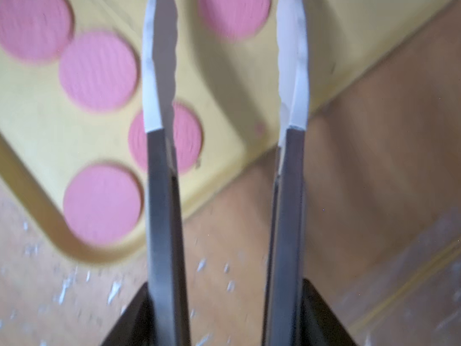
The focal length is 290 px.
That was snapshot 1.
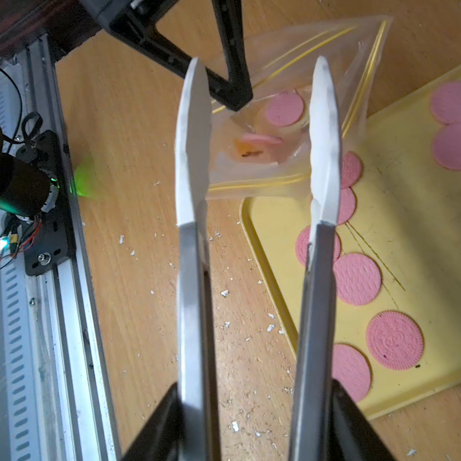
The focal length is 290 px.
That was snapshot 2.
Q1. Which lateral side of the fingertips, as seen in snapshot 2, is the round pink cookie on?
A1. right

